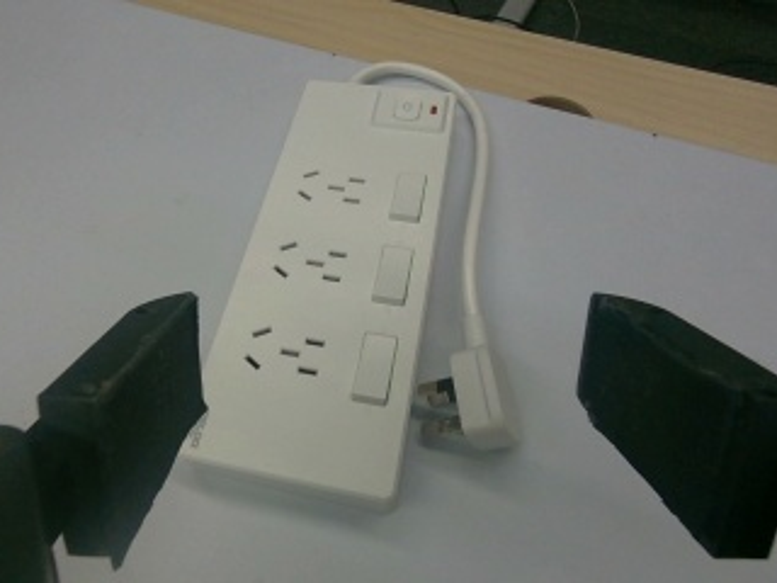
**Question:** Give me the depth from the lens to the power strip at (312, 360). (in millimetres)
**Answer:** 214 mm

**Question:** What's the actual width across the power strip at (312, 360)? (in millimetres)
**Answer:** 83 mm

